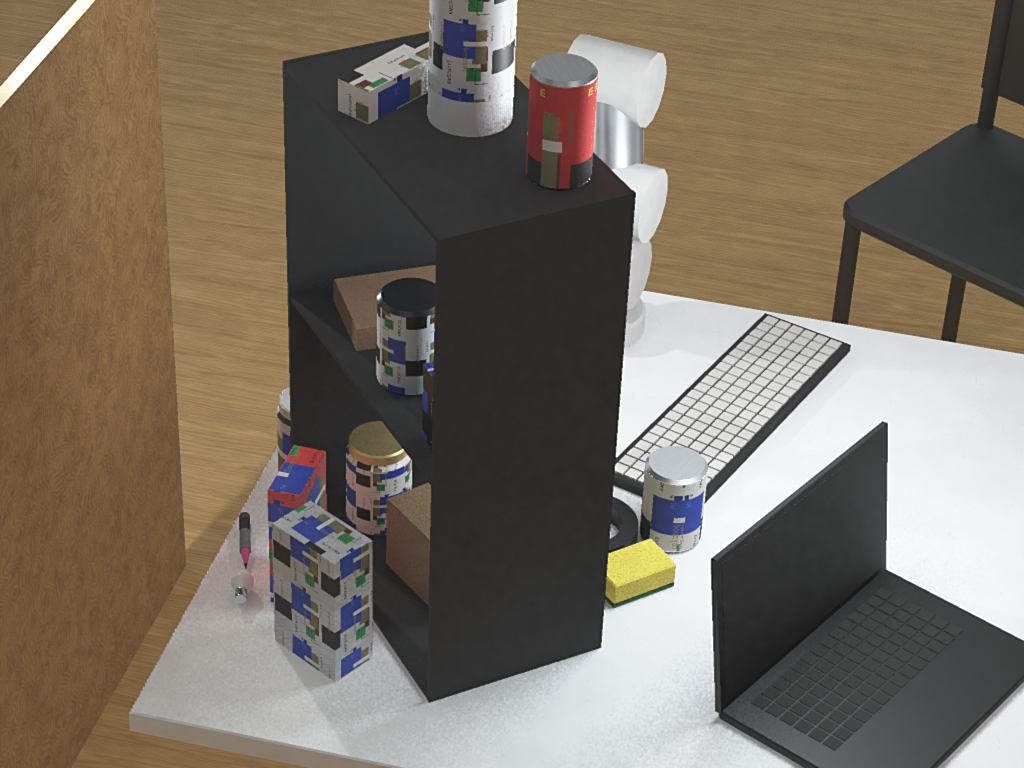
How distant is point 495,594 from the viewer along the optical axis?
2.62 metres

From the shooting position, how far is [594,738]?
2.63 metres

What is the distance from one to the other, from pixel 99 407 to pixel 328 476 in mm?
549

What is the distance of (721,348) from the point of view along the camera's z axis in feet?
10.63

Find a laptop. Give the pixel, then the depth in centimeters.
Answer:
(847,633), 276.4 centimeters

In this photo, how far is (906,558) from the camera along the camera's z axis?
9.504 feet

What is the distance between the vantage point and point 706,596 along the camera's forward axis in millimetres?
2827

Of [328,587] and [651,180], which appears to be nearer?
[328,587]

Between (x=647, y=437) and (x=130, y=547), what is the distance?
0.93 metres

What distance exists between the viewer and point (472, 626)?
2630 millimetres

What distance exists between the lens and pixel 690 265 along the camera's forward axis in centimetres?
464.7

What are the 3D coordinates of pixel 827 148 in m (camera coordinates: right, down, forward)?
(0.655, -0.489, 5.030)

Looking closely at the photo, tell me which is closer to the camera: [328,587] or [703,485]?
[328,587]

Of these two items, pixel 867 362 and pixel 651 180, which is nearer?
pixel 651 180

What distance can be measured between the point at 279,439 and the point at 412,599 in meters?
0.28

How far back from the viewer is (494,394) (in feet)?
8.06

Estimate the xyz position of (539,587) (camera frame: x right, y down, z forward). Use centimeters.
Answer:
(3.0, 22.2, 264.5)

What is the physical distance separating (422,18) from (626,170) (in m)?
2.51

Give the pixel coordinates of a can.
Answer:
[561,121]
